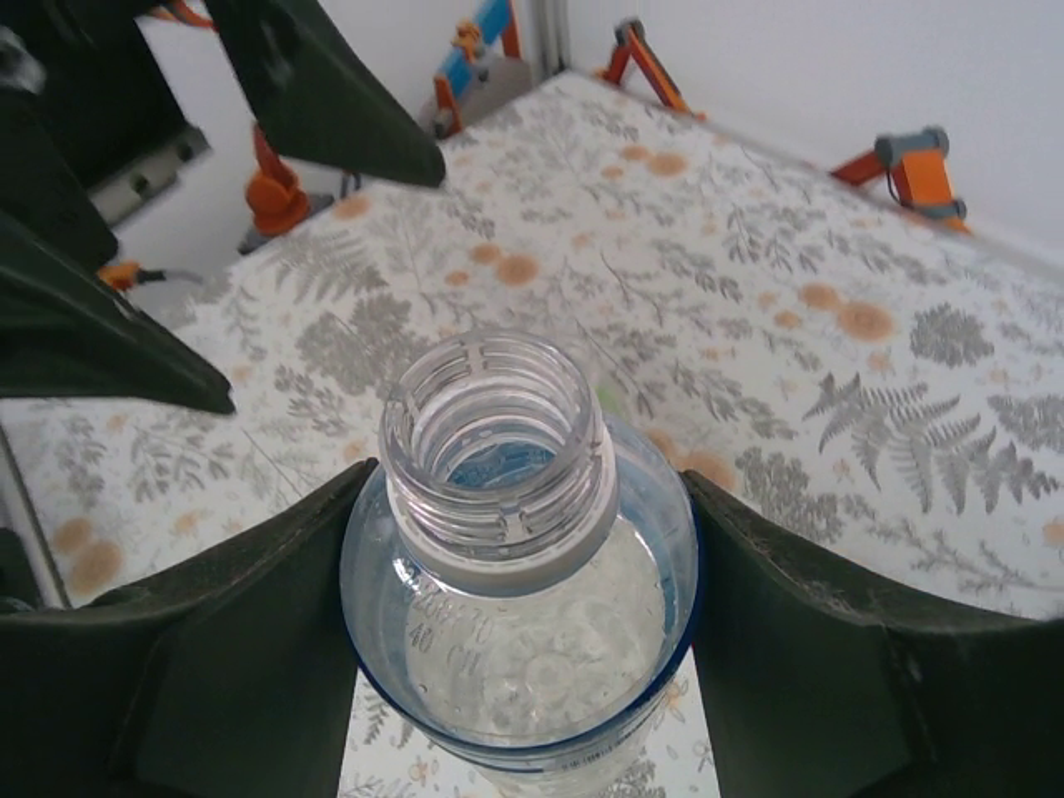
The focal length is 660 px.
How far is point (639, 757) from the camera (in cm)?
35.2
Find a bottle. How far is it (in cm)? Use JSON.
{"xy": [522, 566], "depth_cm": 9.2}
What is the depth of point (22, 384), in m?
0.164
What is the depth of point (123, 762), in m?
0.059
